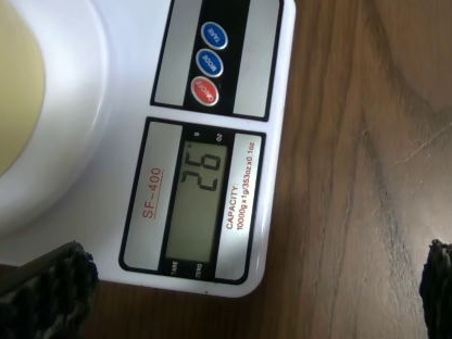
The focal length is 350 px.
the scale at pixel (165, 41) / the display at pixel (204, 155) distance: 6 cm
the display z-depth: 16 cm
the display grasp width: 2 cm
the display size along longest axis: 5 cm
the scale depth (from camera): 17 cm
